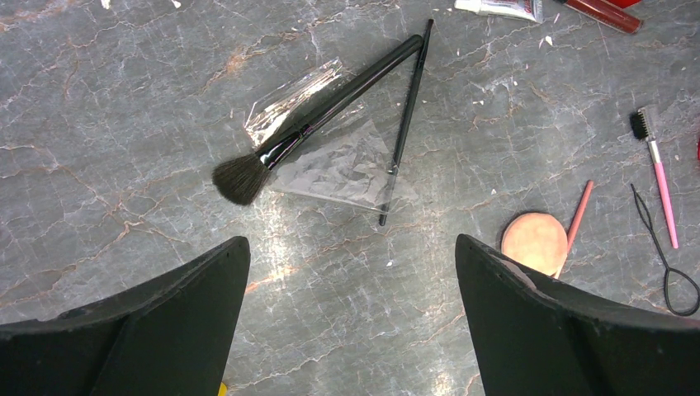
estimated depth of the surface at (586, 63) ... 0.289 metres
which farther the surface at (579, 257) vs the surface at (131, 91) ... the surface at (579, 257)
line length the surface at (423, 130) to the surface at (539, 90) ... 0.101 metres
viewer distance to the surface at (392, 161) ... 0.285 metres
